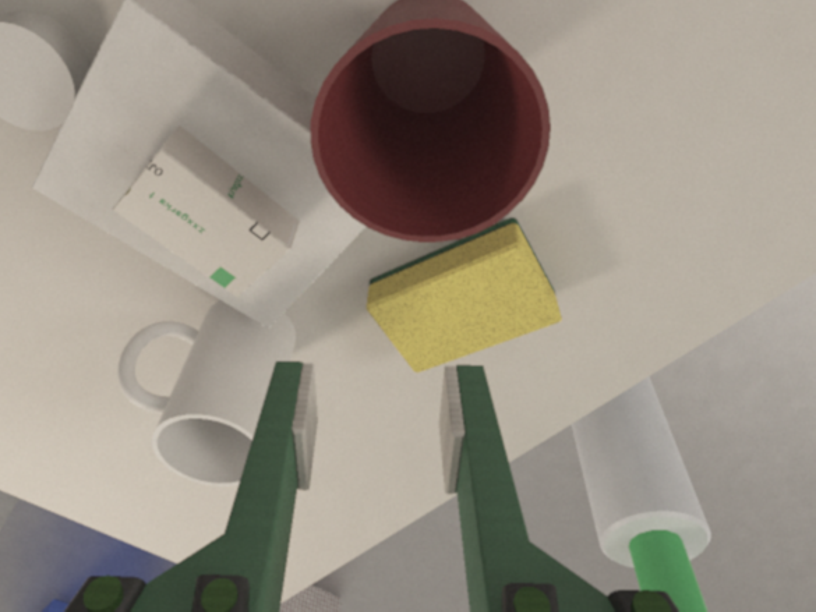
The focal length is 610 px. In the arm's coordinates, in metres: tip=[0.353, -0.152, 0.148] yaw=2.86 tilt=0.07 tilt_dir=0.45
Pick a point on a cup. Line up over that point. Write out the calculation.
Cup: pixel (430, 123)
Going straight down, the gripper lands at: (407, 47)
Offset right in the image ≈ 0.013 m
Offset up in the image ≈ -0.036 m
Image right, in the arm's axes = (cos(yaw), sin(yaw)) = (cos(2.86), sin(2.86)) = (-0.961, 0.278)
Image up, in the arm's axes = (-sin(yaw), cos(yaw)) = (-0.278, -0.961)
Move = offset right × image right + offset up × image up = 0.013 × (-0.961, 0.278) + (-0.036) × (-0.278, -0.961) = (-0.002, 0.038) m
New position = tip + move = (0.353, -0.152) + (-0.002, 0.038) = (0.351, -0.114) m
Length of the move = √((-0.002)² + 0.038²) = 0.038 m
Lined up before moving (within 0.02 m)? 0.038 ≥ 0.02, so no
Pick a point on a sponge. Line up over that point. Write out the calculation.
Sponge: pixel (463, 297)
Going straight down, the gripper lands at: (407, 47)
Offset right in the image ≈ 0.039 m
Offset up in the image ≈ -0.139 m
Image right, in the arm's axes = (cos(yaw), sin(yaw)) = (cos(2.86), sin(2.86)) = (-0.961, 0.278)
Image up, in the arm's axes = (-sin(yaw), cos(yaw)) = (-0.278, -0.961)
Move = offset right × image right + offset up × image up = 0.039 × (-0.961, 0.278) + (-0.139) × (-0.278, -0.961) = (0.001, 0.144) m
New position = tip + move = (0.353, -0.152) + (0.001, 0.144) = (0.354, -0.008) m
Length of the move = √(0.001² + 0.144²) = 0.144 m
Lined up before moving (within 0.02 m)? 0.144 ≥ 0.02, so no
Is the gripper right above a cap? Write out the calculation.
Cap: pixel (25, 69)
Going straight down, the gripper lands at: (407, 47)
Offset right in the image ≈ -0.191 m
Offset up in the image ≈ -0.009 m
Image right, in the arm's axes = (cos(yaw), sin(yaw)) = (cos(2.86), sin(2.86)) = (-0.961, 0.278)
Image up, in the arm's axes = (-sin(yaw), cos(yaw)) = (-0.278, -0.961)
Move = offset right × image right + offset up × image up = -0.191 × (-0.961, 0.278) + (-0.009) × (-0.278, -0.961) = (0.186, -0.044) m
New position = tip + move = (0.353, -0.152) + (0.186, -0.044) = (0.539, -0.196) m
Length of the move = √(0.186² + (-0.044)²) = 0.191 m
Lined up (within 0.02 m)? 0.191 ≥ 0.02, so no
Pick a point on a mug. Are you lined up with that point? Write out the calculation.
Mug: pixel (209, 391)
Going straight down, the gripper lands at: (407, 47)
Offset right in the image ≈ -0.104 m
Offset up in the image ≈ -0.170 m
Image right, in the arm's axes = (cos(yaw), sin(yaw)) = (cos(2.86), sin(2.86)) = (-0.961, 0.278)
Image up, in the arm's axes = (-sin(yaw), cos(yaw)) = (-0.278, -0.961)
Move = offset right × image right + offset up × image up = -0.104 × (-0.961, 0.278) + (-0.170) × (-0.278, -0.961) = (0.147, 0.134) m
New position = tip + move = (0.353, -0.152) + (0.147, 0.134) = (0.500, -0.018) m
Length of the move = √(0.147² + 0.134²) = 0.199 m
Lined up (within 0.02 m)? 0.199 ≥ 0.02, so no
